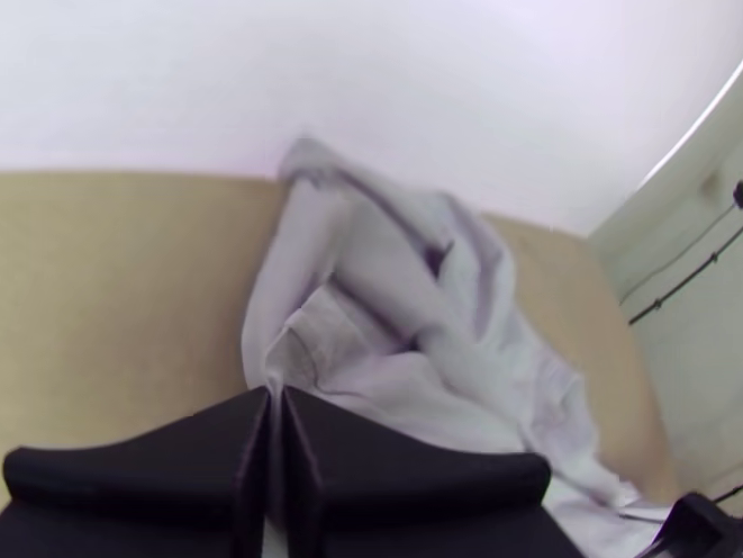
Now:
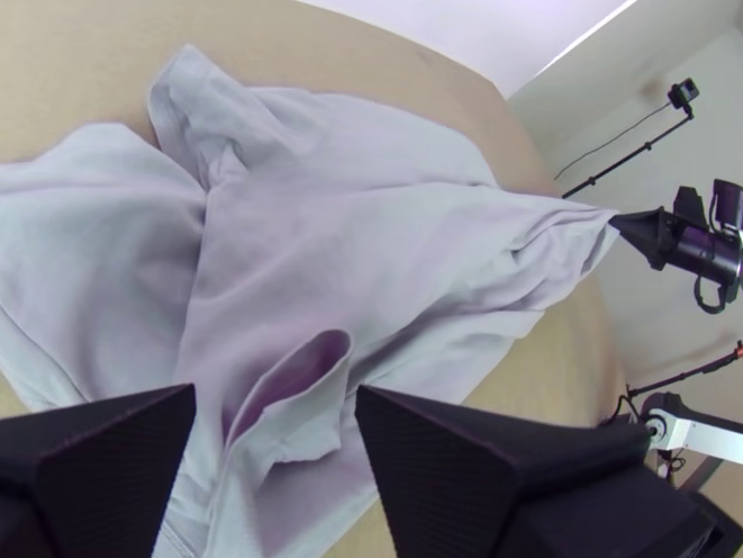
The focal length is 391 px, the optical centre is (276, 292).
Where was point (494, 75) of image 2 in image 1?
[580, 225]
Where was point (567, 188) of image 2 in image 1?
[633, 313]
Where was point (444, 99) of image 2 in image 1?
[555, 323]
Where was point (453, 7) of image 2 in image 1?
[560, 165]
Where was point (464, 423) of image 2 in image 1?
on the gripper
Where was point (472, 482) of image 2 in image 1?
on the gripper
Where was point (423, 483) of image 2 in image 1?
on the gripper
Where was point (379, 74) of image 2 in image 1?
hidden
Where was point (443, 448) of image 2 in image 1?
on the gripper
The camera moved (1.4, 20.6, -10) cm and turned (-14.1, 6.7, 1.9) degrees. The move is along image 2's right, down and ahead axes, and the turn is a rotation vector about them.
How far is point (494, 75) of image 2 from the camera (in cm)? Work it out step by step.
Match in image 1: (580, 225)
Lens distortion: too large to triangulate
Depth ≈ 68.9 cm
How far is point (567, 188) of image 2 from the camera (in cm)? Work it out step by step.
Match in image 1: (633, 313)
Lens distortion: too large to triangulate
Depth ≈ 124.4 cm
